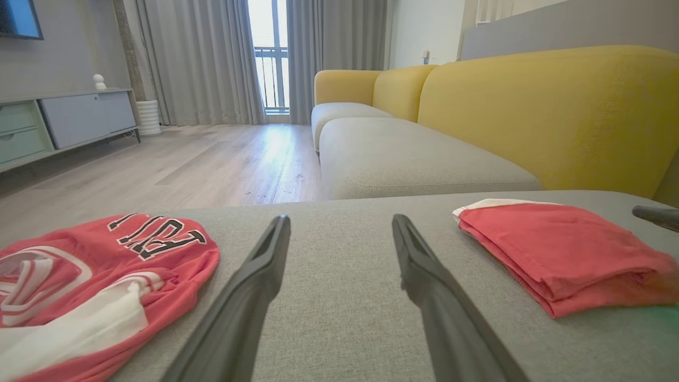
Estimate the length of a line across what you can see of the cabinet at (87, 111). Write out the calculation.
True span ≈ 34.1 cm
Opposite edges: (83, 94), (94, 140)
Apparent span = √((94 - 83)² + (140 - 94)²) = 47 px
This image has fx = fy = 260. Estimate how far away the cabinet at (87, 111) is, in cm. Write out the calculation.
Depth = focal length × true span / apparent span = 260 × 34.1 / 47 = 188.6 cm
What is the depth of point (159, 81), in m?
3.220
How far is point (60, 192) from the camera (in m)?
1.397
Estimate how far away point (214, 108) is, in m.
3.476
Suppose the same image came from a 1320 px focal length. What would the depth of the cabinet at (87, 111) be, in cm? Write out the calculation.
Depth = focal length × true span / apparent span = 1320 × 34.1 / 47 = 957.7 cm
